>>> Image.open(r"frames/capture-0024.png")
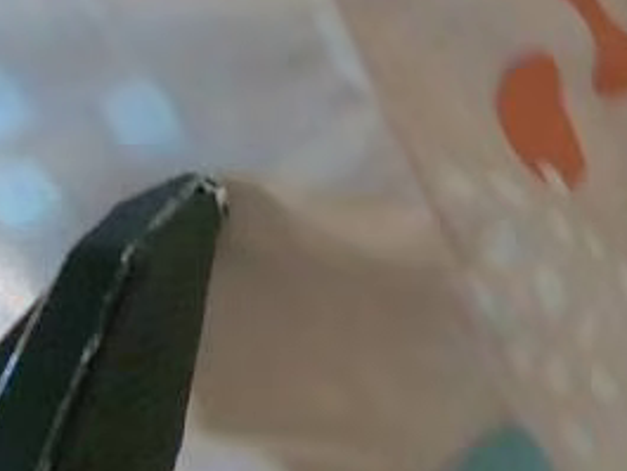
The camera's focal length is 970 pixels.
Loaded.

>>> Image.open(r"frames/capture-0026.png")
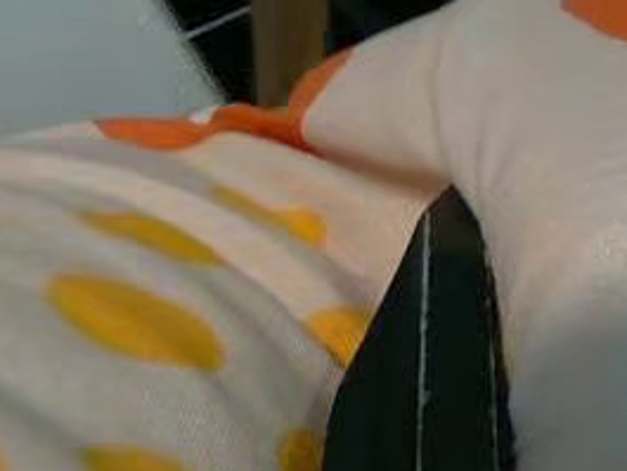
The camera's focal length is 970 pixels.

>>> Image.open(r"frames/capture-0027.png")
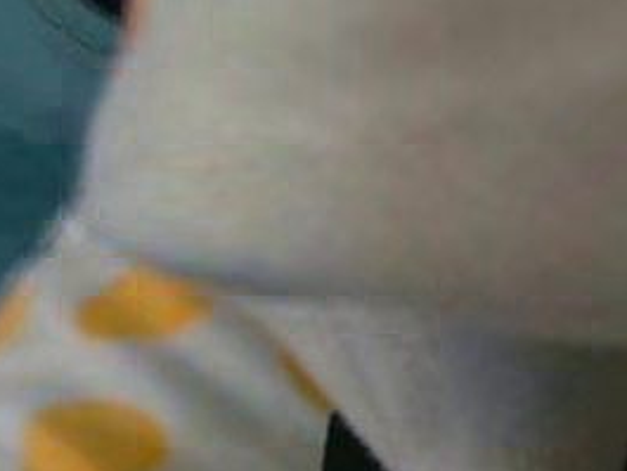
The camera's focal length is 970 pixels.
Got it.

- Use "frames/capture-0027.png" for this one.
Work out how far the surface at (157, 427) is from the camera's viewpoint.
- 0.110 metres.
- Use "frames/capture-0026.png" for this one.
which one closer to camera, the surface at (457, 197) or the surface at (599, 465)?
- The surface at (599, 465).
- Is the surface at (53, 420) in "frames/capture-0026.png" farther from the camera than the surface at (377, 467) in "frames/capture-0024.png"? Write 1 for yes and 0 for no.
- 0
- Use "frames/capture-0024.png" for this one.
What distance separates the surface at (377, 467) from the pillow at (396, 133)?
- 0.040 metres.
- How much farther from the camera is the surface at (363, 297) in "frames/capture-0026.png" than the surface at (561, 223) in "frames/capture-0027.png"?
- 0.043 metres.
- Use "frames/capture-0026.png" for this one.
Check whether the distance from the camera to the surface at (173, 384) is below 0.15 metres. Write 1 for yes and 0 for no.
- 1
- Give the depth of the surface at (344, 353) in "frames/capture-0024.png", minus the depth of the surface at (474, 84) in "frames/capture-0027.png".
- 0.050 metres.
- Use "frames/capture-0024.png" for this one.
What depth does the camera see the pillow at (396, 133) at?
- 0.120 metres.
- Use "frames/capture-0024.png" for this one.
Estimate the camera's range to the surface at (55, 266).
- 0.115 metres.
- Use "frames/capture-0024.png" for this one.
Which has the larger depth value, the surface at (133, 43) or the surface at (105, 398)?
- The surface at (133, 43).
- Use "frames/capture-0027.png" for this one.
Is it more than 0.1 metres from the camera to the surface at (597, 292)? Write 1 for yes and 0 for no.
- 0
